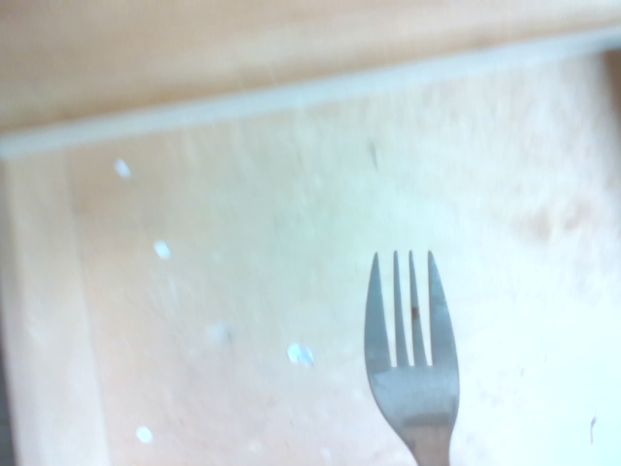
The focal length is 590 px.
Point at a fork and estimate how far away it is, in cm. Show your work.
Position in the image: (417, 397)
Opposite edges: (366, 364), (456, 355)
Apparent size = √((456 − 366)² + (364 − 355)²) = 90 px
True size ≈ 5.9 cm
Distance from the camera = focal length × true size / apparent size = 590 × 5.9 / 90 = 38.7 cm
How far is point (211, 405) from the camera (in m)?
0.378
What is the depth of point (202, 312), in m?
0.386
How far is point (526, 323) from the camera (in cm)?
38.9
